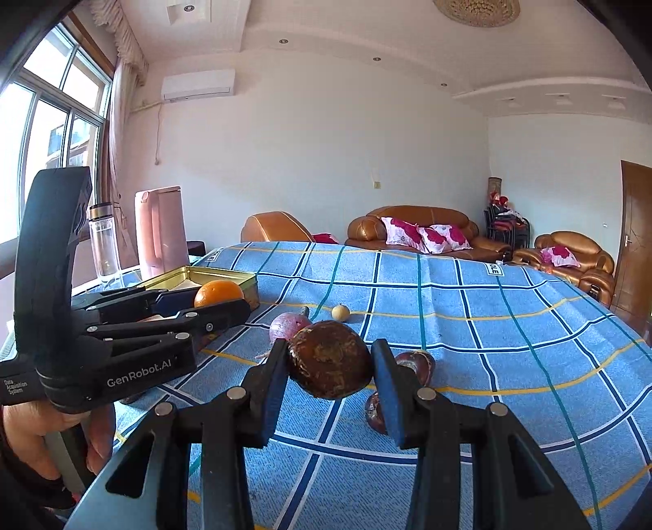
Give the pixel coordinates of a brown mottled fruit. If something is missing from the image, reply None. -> x=330, y=359
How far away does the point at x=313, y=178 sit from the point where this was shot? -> 2.6 meters
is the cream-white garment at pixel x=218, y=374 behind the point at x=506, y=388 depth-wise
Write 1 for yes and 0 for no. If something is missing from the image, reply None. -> None
